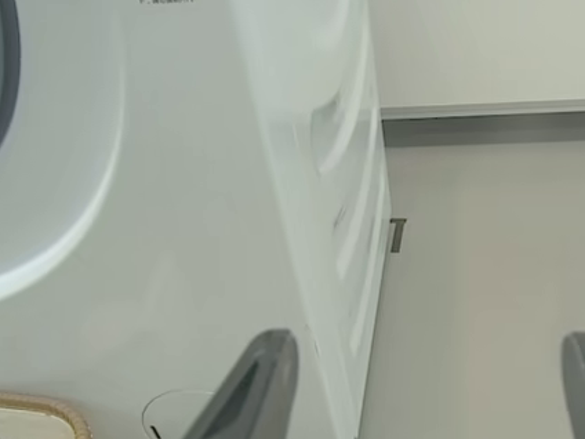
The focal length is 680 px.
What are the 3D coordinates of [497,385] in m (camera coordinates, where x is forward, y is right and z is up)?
(0.632, 0.198, -0.160)

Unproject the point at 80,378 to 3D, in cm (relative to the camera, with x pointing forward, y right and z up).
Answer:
(52.5, -15.4, -11.8)

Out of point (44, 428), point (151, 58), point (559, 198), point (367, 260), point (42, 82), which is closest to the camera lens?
point (151, 58)

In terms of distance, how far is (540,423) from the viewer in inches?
23.00

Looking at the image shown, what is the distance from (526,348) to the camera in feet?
2.185

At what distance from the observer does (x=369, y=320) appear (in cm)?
68.1

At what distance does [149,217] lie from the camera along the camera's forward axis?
1.396 ft

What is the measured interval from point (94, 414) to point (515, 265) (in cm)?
48.9

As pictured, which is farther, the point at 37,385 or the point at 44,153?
the point at 37,385

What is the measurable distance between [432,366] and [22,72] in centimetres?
45.0

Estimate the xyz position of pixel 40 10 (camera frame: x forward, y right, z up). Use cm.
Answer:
(38.6, -12.7, 10.7)

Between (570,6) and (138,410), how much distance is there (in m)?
0.736

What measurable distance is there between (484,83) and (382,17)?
0.564 feet

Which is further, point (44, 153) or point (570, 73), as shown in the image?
point (570, 73)

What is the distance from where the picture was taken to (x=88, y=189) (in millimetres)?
438

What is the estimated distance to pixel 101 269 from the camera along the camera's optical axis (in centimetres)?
45.6

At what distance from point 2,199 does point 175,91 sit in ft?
0.523

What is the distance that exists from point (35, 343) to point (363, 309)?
28.7 cm

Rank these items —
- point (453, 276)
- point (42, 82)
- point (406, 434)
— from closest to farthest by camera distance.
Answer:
point (42, 82)
point (406, 434)
point (453, 276)

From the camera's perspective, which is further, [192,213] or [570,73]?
[570,73]

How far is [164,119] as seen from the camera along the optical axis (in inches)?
15.19

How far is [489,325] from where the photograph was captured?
2.313ft

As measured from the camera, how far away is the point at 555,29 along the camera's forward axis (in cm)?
90.6
